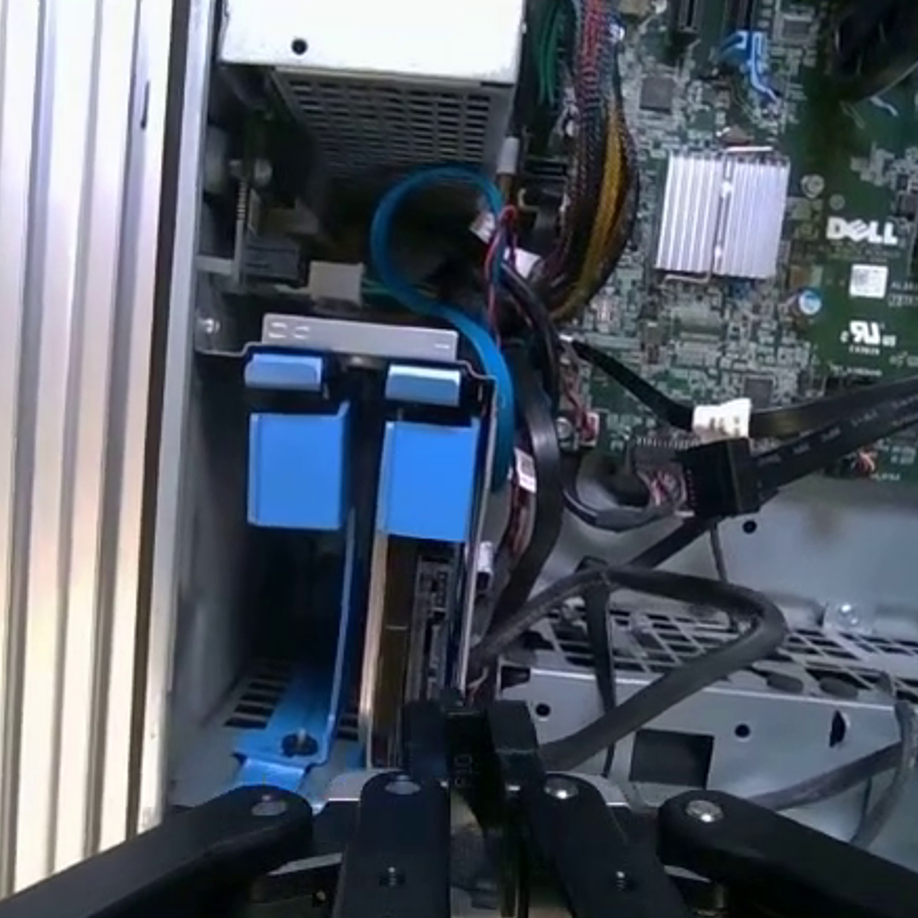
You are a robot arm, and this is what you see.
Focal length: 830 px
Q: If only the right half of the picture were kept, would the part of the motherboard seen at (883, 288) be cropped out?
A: no
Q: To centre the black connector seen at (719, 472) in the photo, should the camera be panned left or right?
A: right
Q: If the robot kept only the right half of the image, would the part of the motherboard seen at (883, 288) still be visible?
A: yes
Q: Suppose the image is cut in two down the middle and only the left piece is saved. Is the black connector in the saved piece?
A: no
